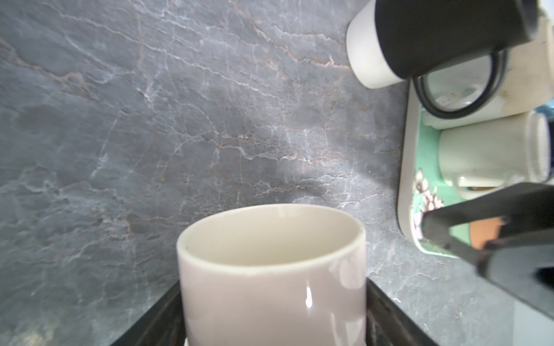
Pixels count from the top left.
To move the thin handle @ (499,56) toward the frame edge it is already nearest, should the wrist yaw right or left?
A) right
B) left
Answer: B)
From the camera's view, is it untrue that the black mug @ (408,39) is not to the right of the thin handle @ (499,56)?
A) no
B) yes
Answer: A)
